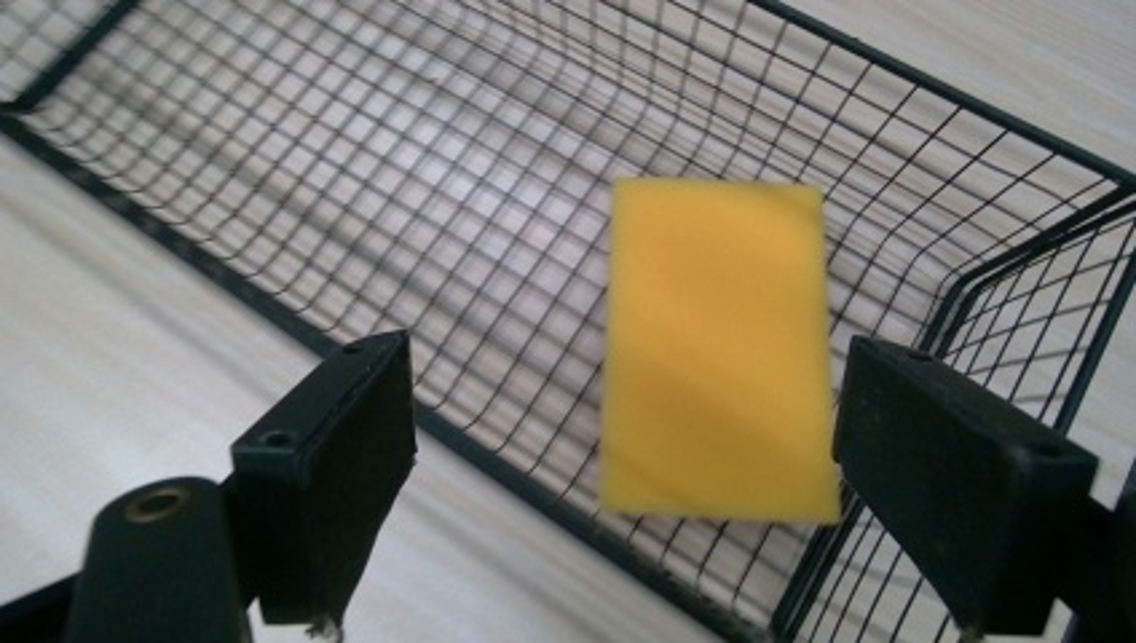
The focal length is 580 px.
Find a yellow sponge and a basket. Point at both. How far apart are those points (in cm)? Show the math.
Yellow sponge: at (716, 448), depth ~ 16.8 cm
Basket: at (365, 154), depth ~ 23.9 cm
Gap across the image ~ 16.4 cm
Depth gap = 23.9 - 16.8 = 7.1 cm
Total distance = sqrt(gap across the image**2 + depth gap**2) = sqrt(16.4**2 + 7.1**2) = 17.9 cm
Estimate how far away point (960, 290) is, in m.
0.211
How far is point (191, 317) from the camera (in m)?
0.225
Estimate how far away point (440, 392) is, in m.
0.215
